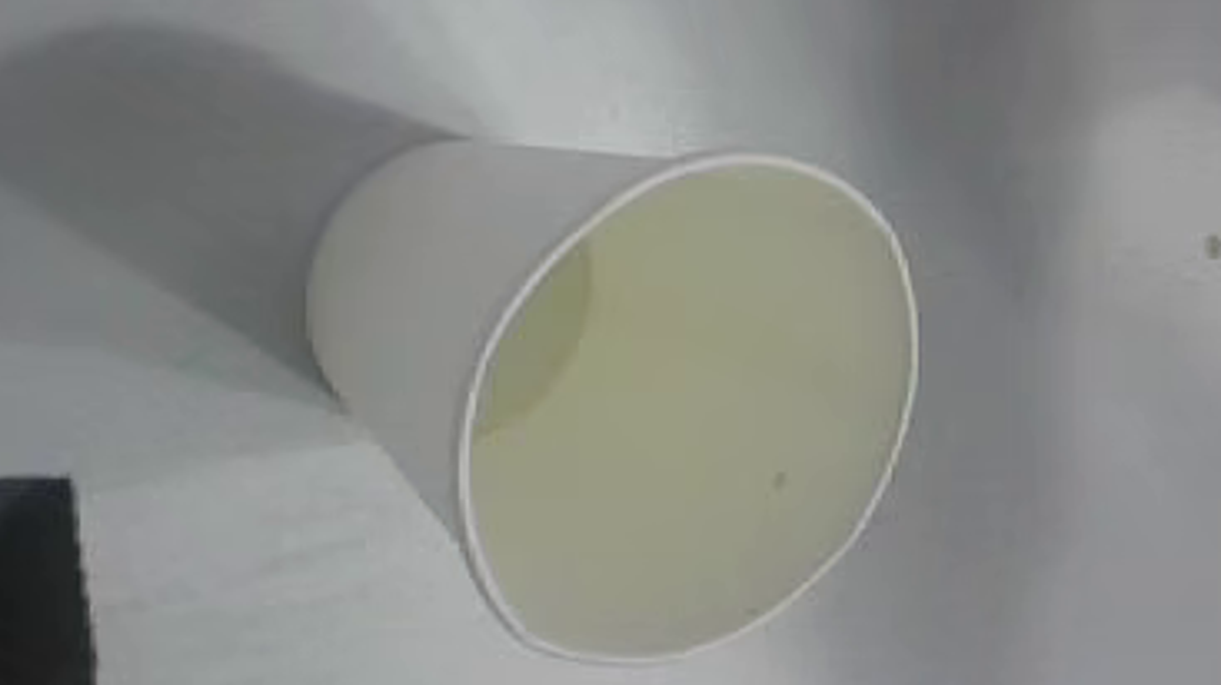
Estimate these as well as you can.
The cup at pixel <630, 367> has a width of 8.3 cm.
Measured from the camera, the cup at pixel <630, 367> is 27.8 cm away.
